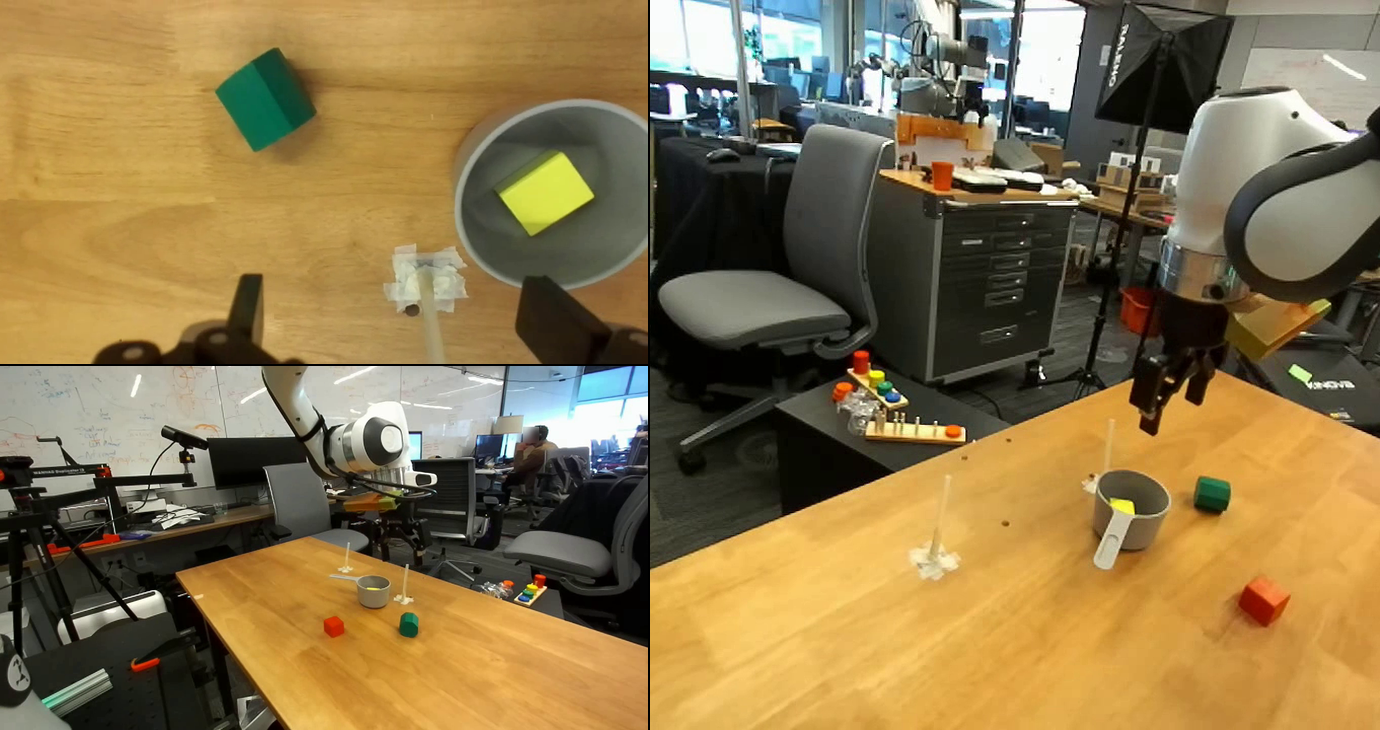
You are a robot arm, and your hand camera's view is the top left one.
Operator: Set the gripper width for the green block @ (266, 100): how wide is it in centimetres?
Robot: About 3.9 centimetres.
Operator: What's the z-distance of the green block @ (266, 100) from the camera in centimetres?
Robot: About 23.0 centimetres.
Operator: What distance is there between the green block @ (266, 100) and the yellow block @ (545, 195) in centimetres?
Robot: About 13.9 centimetres.
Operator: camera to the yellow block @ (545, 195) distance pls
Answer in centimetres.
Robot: About 22.2 centimetres.
